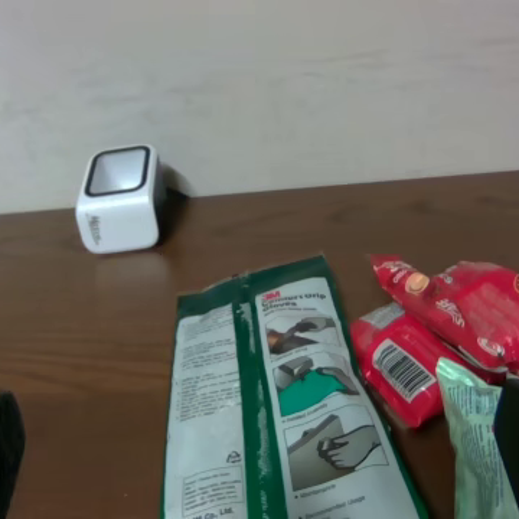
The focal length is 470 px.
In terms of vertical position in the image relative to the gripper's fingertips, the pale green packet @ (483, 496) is further down.
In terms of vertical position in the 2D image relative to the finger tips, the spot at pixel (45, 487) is further down.
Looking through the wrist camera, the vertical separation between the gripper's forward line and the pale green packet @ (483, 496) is 11.4 centimeters down.
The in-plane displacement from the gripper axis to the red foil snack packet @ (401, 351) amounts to 9.2 centimeters to the right and 10.2 centimeters down.
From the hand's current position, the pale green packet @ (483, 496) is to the right.
